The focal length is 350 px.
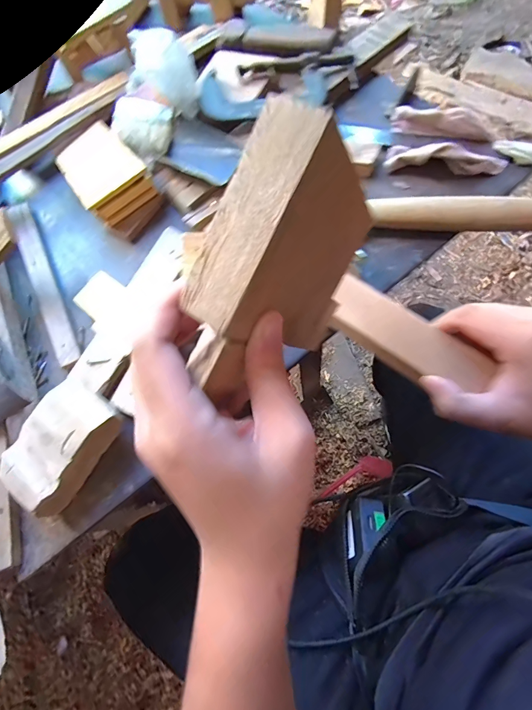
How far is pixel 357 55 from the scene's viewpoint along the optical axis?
443mm

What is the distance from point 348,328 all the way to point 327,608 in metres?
0.326

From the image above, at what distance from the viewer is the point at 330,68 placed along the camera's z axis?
0.432 metres

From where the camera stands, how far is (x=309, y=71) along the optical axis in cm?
42.9

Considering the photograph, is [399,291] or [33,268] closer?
[33,268]

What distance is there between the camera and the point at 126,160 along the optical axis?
1.299 ft

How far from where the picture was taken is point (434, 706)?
26.0cm

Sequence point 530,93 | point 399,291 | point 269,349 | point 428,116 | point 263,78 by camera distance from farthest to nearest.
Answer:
point 530,93
point 399,291
point 263,78
point 428,116
point 269,349

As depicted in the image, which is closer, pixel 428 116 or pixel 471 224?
pixel 471 224

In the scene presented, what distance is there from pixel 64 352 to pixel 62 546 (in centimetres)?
18.0

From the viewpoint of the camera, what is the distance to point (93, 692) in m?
0.777

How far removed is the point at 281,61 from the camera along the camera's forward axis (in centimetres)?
43.1

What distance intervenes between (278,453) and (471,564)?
12.23 inches

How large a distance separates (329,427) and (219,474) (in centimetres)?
88.4

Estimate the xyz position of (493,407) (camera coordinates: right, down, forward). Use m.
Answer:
(0.160, 0.037, 0.245)

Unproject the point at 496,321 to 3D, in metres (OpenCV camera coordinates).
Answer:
(0.160, -0.023, 0.243)

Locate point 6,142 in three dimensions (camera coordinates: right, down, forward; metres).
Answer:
(-0.323, -0.265, 0.436)

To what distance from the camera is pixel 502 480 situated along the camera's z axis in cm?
41.4

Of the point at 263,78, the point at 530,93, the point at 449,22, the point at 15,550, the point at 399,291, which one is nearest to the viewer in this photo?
the point at 15,550

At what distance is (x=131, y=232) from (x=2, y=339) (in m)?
0.175

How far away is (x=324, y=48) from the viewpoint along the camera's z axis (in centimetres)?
44.2

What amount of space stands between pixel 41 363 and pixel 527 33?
249.7 cm

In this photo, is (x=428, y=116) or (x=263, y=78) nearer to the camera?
(x=428, y=116)
